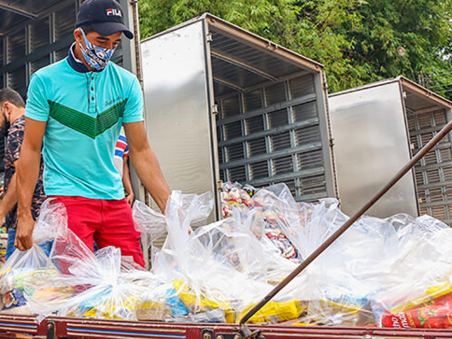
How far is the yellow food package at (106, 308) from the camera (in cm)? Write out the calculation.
Opposite edges: (83, 308), (135, 310)
Actual size ≈ 15.6 cm
Apparent size = sqrt((135 - 83)^2 + (310 - 308)^2) = 52 px
Focal length ≈ 600 px
Depth = focal length * actual size / apparent size = 600 * 15.6 / 52 = 180.0 cm
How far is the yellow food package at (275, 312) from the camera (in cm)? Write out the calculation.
Opposite edges: (239, 314), (304, 309)
Actual size ≈ 17.2 cm
Apparent size = sqrt((304 - 239)^2 + (314 - 309)^2) = 65 px
Depth = focal length * actual size / apparent size = 600 * 17.2 / 65 = 158.8 cm
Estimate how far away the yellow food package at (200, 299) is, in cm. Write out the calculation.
Opposite edges: (173, 288), (235, 316)
Actual size ≈ 19.2 cm
Apparent size = sqrt((235 - 173)^2 + (316 - 288)^2) = 68 px
Depth = focal length * actual size / apparent size = 600 * 19.2 / 68 = 169.4 cm
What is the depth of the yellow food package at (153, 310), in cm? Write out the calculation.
Opposite edges: (135, 311), (171, 311)
Actual size ≈ 10.1 cm
Apparent size = 171 - 135 = 36 px
Depth = focal length * actual size / apparent size = 600 * 10.1 / 36 = 168.3 cm
